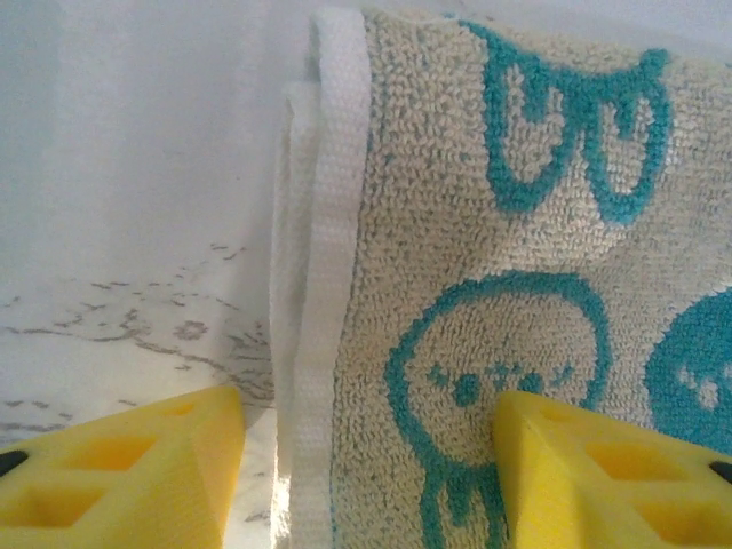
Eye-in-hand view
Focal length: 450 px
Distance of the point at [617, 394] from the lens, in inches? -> The camera is 4.0 inches from the point at [617, 394].
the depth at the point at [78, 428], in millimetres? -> The point at [78, 428] sits about 73 millimetres away.
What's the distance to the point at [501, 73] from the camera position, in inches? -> I'd estimate 3.0 inches.
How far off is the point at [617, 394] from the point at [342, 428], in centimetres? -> Around 6.3 centimetres.
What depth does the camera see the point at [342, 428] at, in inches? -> Looks like 3.3 inches.
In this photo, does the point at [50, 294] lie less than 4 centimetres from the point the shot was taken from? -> No.
